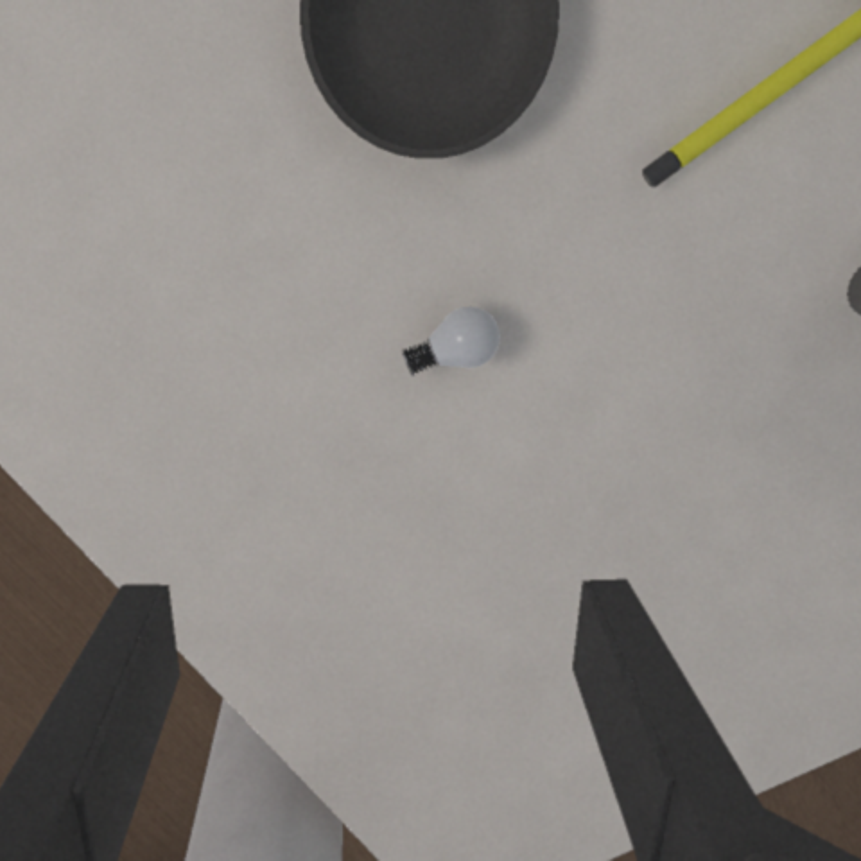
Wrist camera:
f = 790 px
Alignment to the bowl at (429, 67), two components please: lateral and vertical. In millimeters, please. -> 20 millimetres to the right, 87 millimetres up
In a straight line, how far is the bulb from the fingertips (millimeters)? -> 184 millimetres
After going 420 millimetres forward, am I still short of the bowl? Write 1 for yes and 0 for no. -> 0
Starting from the current fingertip position, how should the arm move in the gripper frame to reach the pen (millimeters)? -> 140 millimetres to the right, 80 millimetres up, 194 millimetres forward
What's the z-distance of point (384, 702) from the camera (millimeters)? -> 395 millimetres
how much sideways and how much vertical for the gripper to target point (384, 702)
In millimeters, please. -> 0 millimetres to the right, 202 millimetres down
